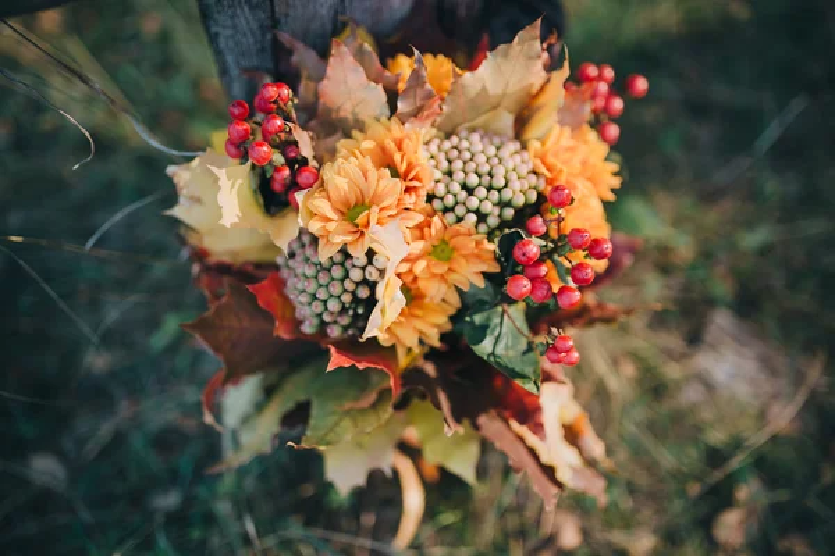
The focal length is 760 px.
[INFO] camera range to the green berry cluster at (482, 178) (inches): 16.3
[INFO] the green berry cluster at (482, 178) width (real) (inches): 2.5
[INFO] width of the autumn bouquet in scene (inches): 10.5
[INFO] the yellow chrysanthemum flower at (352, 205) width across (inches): 2.2
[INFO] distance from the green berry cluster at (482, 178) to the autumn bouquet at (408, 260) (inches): 2.4
